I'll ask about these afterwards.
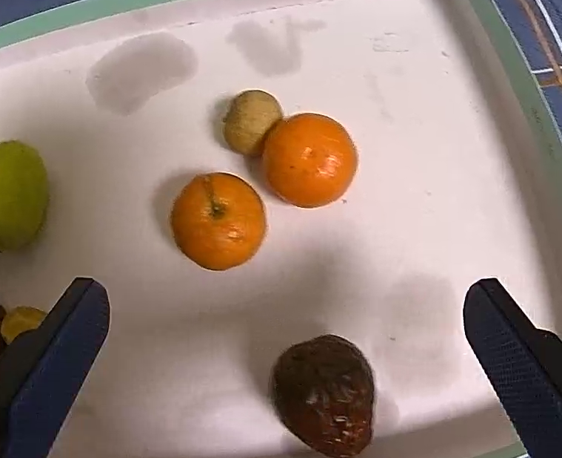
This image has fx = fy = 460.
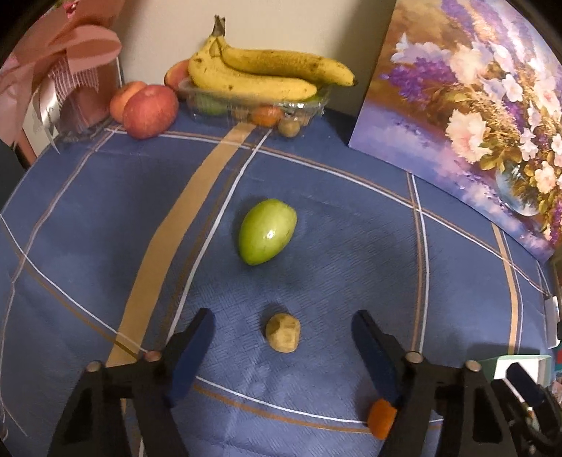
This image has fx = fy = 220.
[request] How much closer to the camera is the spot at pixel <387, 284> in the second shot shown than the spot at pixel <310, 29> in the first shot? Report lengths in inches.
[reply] 1.6 inches
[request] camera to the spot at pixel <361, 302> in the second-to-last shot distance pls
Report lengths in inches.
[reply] 6.6 inches
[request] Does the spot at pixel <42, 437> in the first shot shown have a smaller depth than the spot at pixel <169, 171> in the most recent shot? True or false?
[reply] true
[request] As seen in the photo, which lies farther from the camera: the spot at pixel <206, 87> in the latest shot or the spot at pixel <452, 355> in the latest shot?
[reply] the spot at pixel <206, 87> in the latest shot
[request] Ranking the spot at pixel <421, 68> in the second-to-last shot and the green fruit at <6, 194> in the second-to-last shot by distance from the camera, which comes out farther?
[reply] the spot at pixel <421, 68> in the second-to-last shot
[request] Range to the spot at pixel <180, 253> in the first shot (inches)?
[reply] 7.1 inches
